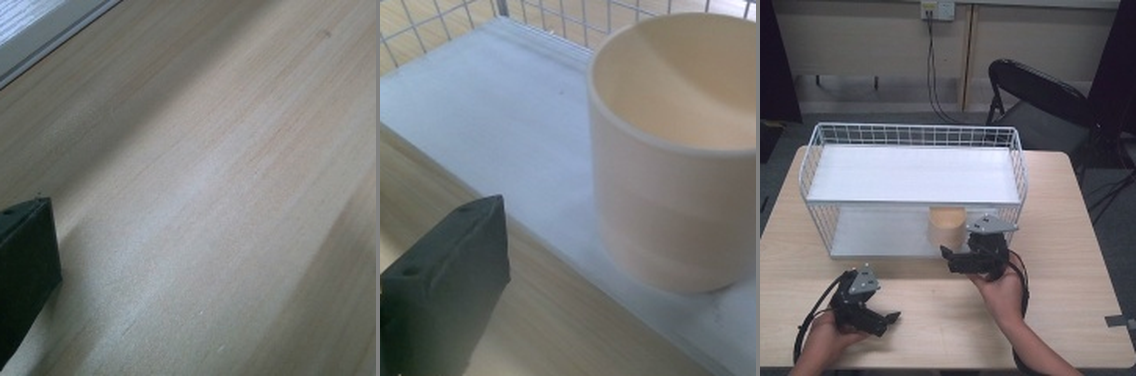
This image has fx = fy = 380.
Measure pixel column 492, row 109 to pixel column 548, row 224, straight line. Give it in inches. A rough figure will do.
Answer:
4
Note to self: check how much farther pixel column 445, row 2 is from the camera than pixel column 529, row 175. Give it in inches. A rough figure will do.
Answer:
8
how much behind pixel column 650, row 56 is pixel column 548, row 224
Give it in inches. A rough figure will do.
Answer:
2
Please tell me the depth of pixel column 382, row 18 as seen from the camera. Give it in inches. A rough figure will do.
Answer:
17
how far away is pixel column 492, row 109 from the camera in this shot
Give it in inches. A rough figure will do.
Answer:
11
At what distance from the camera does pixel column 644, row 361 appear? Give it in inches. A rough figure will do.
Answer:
7
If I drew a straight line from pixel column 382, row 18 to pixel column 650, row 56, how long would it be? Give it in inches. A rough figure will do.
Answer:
15
